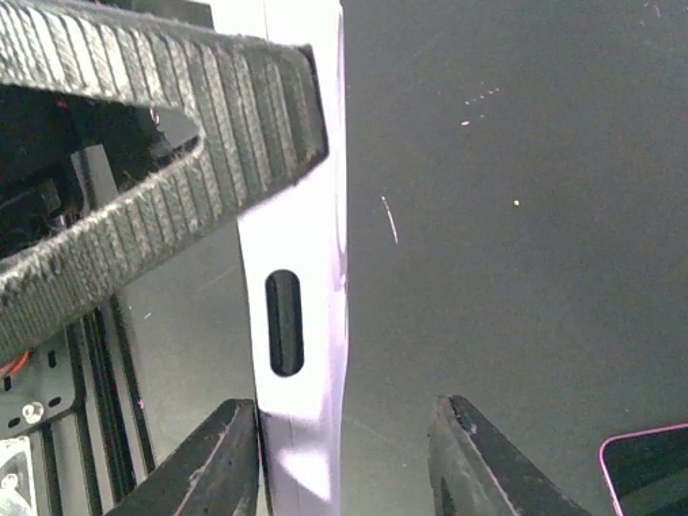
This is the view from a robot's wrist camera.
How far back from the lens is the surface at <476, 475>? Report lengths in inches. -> ~2.7 inches
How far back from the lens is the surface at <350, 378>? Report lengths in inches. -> ~14.3 inches
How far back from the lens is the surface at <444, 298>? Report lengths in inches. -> ~14.6 inches
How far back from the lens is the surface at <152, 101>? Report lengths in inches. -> ~2.4 inches
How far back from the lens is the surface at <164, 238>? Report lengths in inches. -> ~2.7 inches
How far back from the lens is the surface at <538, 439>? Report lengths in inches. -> ~12.7 inches
